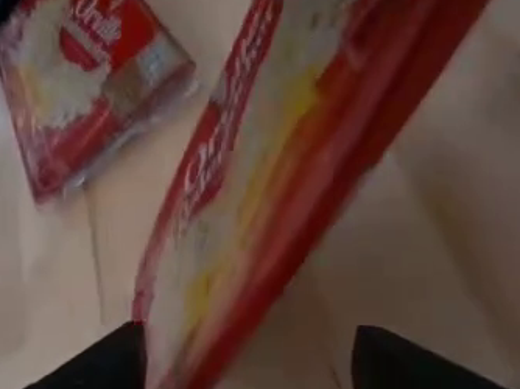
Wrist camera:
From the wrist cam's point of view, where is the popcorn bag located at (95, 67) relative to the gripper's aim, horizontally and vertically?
left: 7 cm, up: 6 cm
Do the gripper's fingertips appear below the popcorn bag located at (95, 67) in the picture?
yes
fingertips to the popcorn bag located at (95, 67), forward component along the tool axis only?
18 cm
